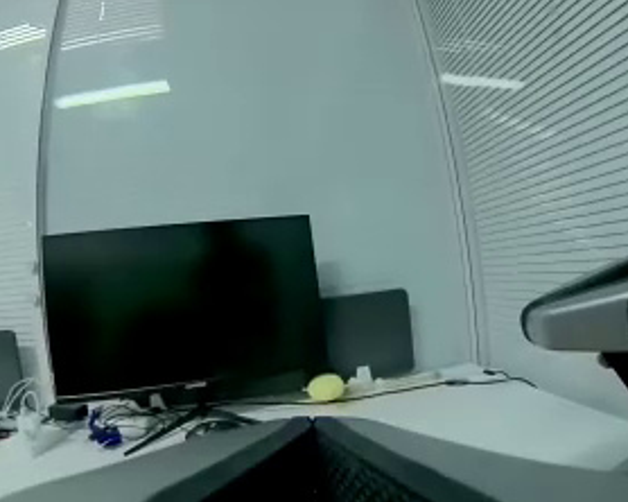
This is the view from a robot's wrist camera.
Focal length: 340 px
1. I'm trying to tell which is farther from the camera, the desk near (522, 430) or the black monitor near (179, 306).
The black monitor.
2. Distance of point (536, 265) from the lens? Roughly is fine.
It's about 77 cm away.
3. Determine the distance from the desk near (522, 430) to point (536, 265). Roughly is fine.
Best guess: 42 cm.
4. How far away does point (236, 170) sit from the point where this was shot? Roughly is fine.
About 96 cm from the camera.
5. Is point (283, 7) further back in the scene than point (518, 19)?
Yes.
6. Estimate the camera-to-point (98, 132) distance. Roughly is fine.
About 92 cm.
